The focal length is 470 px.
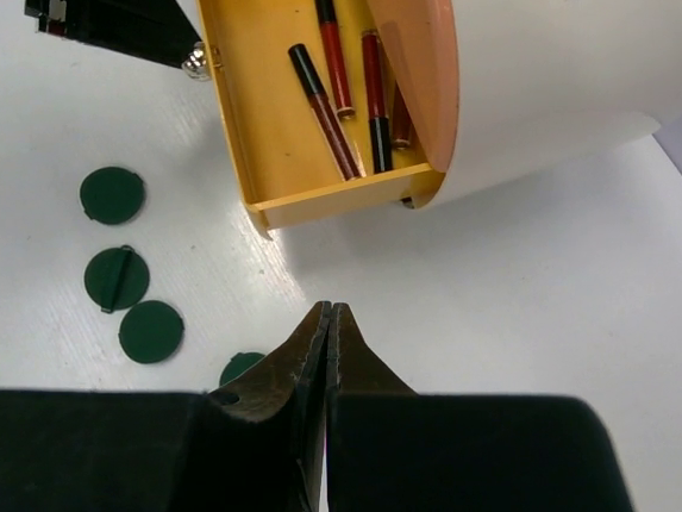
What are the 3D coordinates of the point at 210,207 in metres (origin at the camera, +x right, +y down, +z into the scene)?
(-0.115, -0.042, 0.412)

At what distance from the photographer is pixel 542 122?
21.8 cm

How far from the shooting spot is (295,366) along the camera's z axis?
0.09 meters

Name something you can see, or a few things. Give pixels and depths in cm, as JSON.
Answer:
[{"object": "drawer", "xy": [256, 116], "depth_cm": 31.8}]

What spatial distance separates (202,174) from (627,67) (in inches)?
12.93

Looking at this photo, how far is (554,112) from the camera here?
0.21 m

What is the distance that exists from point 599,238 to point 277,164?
299 millimetres

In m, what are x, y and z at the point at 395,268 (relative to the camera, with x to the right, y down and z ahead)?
(0.048, 0.011, 0.409)

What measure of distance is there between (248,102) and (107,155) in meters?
0.18

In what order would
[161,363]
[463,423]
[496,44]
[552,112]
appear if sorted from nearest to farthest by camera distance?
[463,423]
[496,44]
[552,112]
[161,363]

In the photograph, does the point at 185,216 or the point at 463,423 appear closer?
the point at 463,423

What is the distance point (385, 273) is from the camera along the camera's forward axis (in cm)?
40.8

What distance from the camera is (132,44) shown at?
26.7 cm

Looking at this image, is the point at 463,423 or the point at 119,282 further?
the point at 119,282

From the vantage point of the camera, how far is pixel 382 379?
0.283 feet

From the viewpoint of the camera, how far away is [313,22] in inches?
13.11

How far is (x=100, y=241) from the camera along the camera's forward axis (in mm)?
406

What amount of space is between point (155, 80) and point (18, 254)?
194 millimetres
